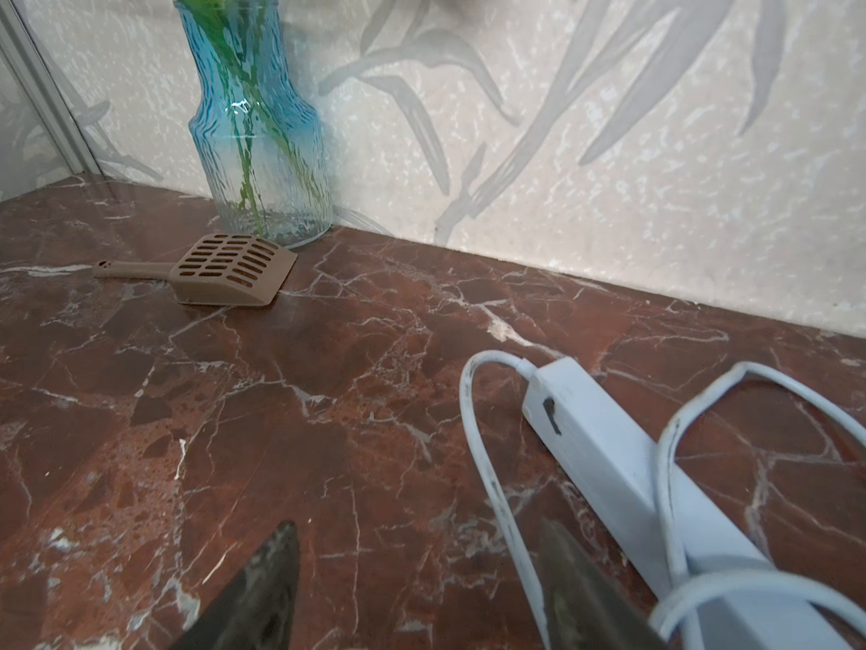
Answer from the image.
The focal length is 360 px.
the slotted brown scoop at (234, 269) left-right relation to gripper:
Left
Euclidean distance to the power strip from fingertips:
13 centimetres
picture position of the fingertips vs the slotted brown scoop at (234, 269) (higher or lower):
Lower
